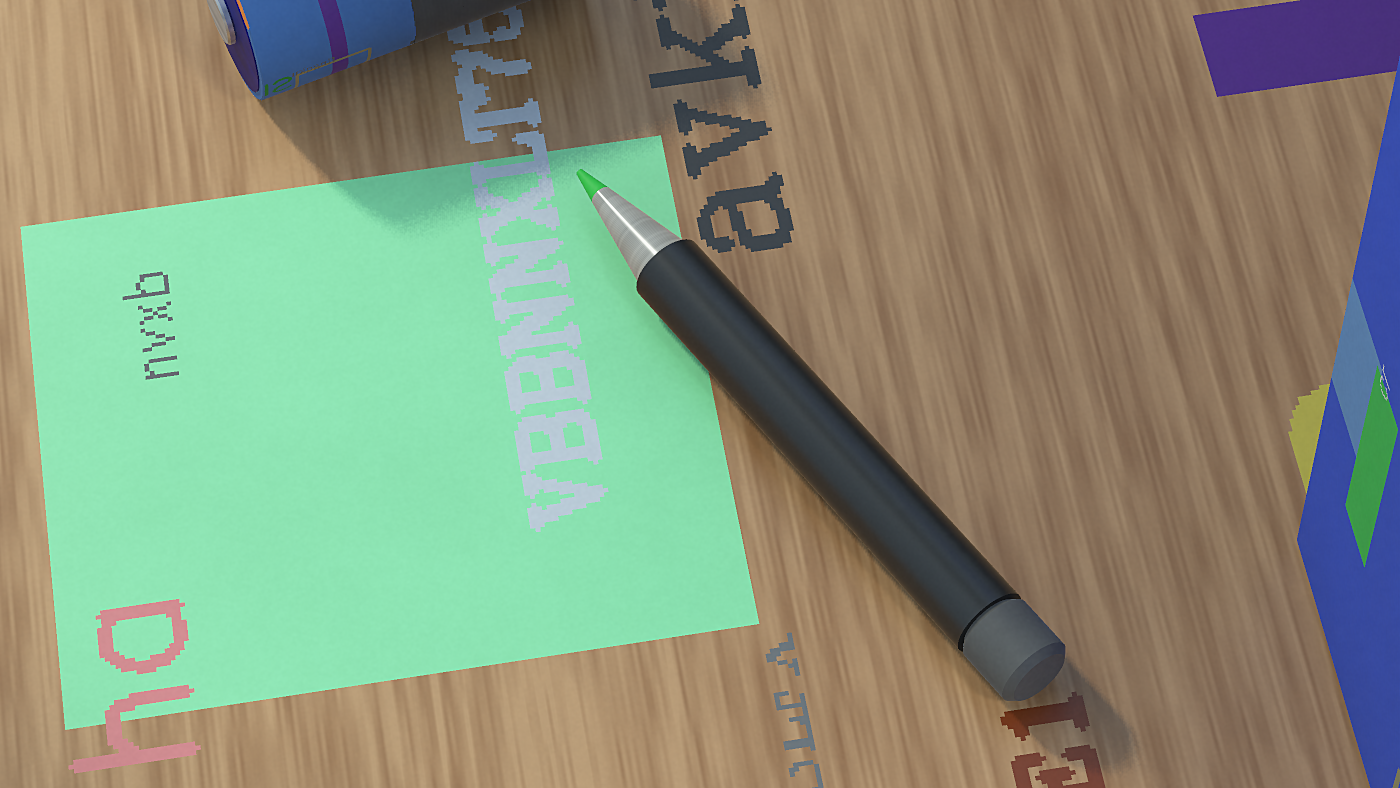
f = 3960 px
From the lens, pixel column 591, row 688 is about 49.1 cm away.
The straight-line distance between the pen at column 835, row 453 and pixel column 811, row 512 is 1.1 cm.
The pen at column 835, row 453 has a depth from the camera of 49.7 cm.
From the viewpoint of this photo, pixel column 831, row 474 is 49.7 cm away.
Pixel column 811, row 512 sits 50.4 cm from the camera.
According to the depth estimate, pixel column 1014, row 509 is 50.4 cm from the camera.
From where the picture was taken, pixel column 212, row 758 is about 48.6 cm away.
